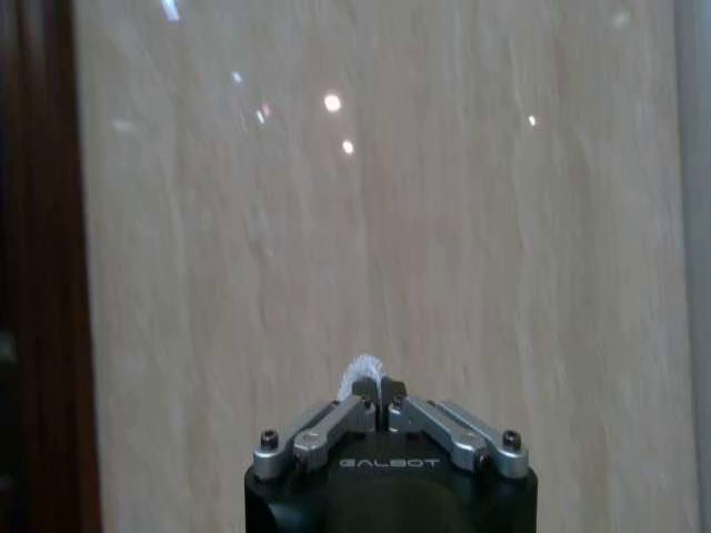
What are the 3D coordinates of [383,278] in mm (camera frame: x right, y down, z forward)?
(19, 4, 298)

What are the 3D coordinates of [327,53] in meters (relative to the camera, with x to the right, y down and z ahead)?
(-0.027, -0.134, 0.296)

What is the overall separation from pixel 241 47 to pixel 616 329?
0.360m

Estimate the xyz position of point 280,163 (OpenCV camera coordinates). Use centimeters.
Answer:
(-6.5, -6.6, 29.5)

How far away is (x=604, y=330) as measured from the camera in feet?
1.007

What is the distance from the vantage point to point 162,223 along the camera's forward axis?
0.292 m

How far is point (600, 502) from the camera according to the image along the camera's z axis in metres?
0.307

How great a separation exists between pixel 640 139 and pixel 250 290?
13.53 inches

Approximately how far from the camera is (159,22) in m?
0.292

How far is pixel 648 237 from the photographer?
12.17 inches

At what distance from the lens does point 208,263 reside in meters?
0.293

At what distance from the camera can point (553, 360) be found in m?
0.305

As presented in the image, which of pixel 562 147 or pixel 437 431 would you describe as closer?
pixel 437 431

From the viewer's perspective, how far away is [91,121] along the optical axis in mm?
291

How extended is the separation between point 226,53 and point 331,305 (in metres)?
0.177

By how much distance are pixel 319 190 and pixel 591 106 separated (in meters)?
0.238

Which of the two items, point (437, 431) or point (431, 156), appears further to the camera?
point (431, 156)

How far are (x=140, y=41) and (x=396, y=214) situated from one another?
23.3cm

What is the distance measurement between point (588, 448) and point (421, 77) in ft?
0.899

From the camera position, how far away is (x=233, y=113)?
0.294 meters

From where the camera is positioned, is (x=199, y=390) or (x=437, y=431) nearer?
(x=437, y=431)
